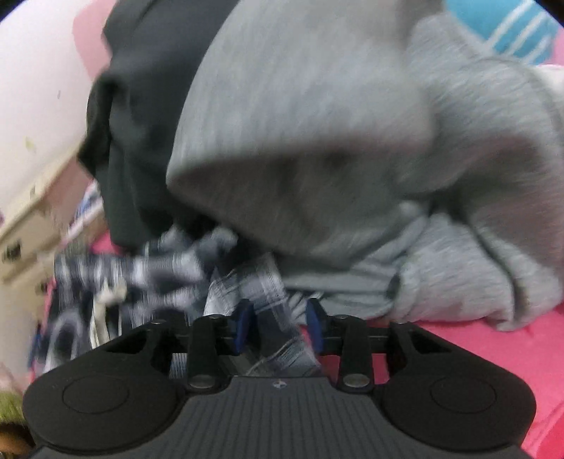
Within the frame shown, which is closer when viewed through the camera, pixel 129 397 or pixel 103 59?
pixel 129 397

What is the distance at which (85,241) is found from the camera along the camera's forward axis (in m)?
0.314

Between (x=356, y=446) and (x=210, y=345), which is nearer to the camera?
(x=356, y=446)

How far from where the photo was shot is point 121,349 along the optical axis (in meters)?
0.068

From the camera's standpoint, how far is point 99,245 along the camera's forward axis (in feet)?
0.982

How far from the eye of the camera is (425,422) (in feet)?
0.124

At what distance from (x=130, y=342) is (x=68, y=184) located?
0.922 metres

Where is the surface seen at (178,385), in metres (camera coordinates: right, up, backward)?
(-0.024, -0.033, -0.052)

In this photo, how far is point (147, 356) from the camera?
0.201ft

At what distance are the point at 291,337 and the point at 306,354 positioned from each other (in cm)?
1.3

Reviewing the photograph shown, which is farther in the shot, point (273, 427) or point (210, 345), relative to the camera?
point (210, 345)

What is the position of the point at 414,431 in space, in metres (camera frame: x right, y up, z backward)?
(0.025, -0.035, -0.036)

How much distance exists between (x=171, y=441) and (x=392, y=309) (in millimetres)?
128

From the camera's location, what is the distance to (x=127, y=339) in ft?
0.240

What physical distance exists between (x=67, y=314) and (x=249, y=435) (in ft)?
0.936

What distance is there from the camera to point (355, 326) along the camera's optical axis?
9.1 centimetres

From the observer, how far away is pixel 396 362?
7.0 centimetres
